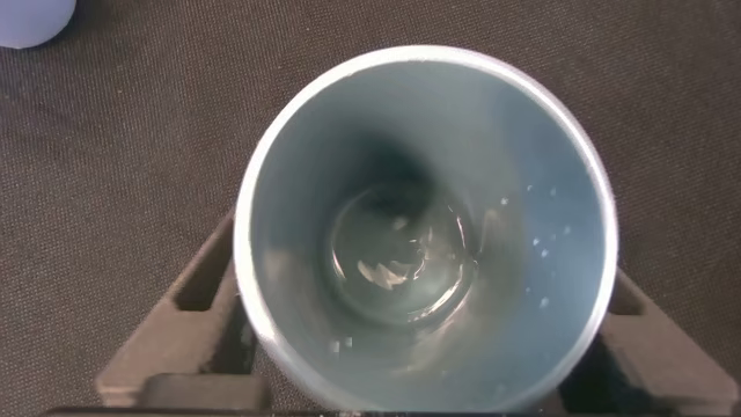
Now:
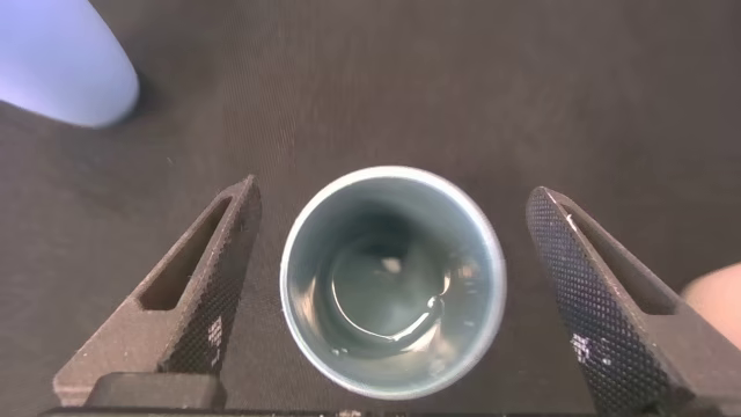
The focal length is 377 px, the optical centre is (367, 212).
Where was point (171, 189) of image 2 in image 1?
[122, 127]
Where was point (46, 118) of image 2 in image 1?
out of view
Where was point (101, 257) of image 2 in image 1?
[31, 217]
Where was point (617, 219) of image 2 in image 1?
[701, 164]
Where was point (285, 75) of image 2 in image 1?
out of view
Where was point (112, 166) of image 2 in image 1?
[43, 98]
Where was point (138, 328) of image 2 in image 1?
on the gripper
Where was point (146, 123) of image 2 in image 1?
[86, 41]
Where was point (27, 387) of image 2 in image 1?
out of view
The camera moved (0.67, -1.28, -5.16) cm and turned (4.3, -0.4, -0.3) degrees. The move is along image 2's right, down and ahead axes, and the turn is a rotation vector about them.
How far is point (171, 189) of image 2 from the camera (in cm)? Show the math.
Same point in image 1: (122, 127)
Lens distortion: small
With the camera's turn undone = (122, 127) rotated by (-4.3, 0.4, 0.3) degrees = (129, 155)
Disparity in x = 129 − 171 = -42 px
Pixels from centre = 129 − 367 = -238 px
Depth = (focal length × move right − pixels from centre × move ahead) ÷ disparity = (377 × 0.67 − (-238) × (-5.16)) ÷ (-42) = (252.59 − 1228.08) ÷ (-42) = -975.49 ÷ (-42) = 23.2 cm
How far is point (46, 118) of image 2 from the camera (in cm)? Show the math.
Same point in image 1: out of view, so can't triangulate
Estimated depth ≈ 24.1 cm
